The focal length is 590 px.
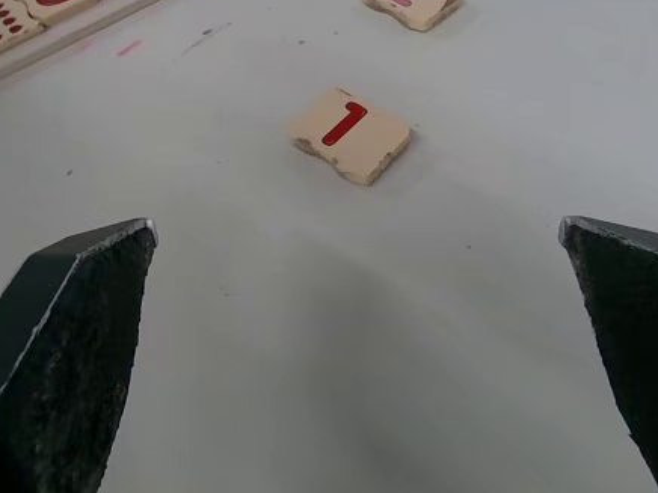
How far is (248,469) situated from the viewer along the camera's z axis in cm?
13.3

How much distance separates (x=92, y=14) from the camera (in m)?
0.229

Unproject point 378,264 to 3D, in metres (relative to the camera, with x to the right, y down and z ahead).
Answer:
(0.014, 0.005, 0.166)

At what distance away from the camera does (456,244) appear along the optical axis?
0.168 m

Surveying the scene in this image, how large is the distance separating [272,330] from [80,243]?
79 mm

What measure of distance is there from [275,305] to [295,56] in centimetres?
10.5

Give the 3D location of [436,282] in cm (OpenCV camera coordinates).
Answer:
(2.9, 1.0, 16.1)

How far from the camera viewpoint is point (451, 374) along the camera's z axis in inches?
5.69

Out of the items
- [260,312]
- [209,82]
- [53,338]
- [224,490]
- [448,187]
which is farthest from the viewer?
[209,82]

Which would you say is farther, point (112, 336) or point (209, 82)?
point (209, 82)

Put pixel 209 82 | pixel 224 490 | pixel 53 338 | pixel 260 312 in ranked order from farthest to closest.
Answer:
pixel 209 82 > pixel 260 312 > pixel 224 490 > pixel 53 338

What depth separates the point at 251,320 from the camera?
0.509 feet

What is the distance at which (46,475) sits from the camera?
62 millimetres

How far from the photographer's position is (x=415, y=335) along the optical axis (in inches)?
6.00

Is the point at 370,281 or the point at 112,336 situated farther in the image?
the point at 370,281

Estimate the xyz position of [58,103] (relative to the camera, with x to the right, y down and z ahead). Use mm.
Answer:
(-99, -52, 205)

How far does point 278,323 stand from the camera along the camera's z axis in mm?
155

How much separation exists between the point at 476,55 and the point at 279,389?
0.143m

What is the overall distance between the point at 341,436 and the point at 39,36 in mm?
192

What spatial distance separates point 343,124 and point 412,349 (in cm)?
7.9

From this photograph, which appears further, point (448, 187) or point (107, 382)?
point (448, 187)

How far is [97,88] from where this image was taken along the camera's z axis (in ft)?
0.687

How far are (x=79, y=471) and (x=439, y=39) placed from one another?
7.74 inches
